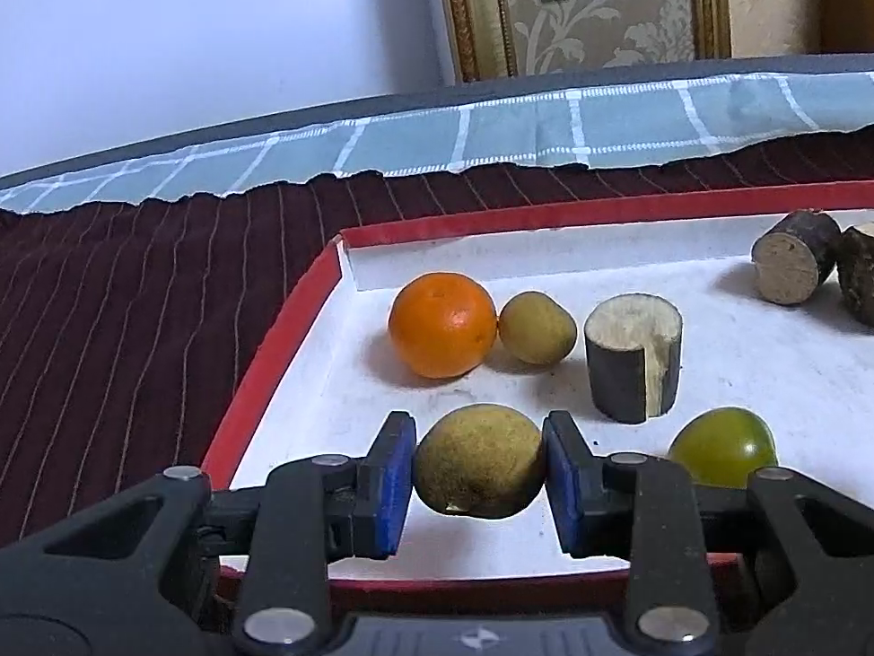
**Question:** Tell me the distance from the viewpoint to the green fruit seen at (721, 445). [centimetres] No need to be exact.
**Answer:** Close to 18 centimetres.

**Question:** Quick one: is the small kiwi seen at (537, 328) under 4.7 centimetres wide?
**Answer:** Yes

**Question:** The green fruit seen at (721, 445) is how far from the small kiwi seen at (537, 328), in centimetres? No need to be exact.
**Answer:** I get 9 centimetres.

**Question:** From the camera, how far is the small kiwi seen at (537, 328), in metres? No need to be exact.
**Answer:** About 0.25 metres.

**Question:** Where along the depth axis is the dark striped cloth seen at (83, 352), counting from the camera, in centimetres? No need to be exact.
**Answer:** Roughly 32 centimetres from the viewpoint.

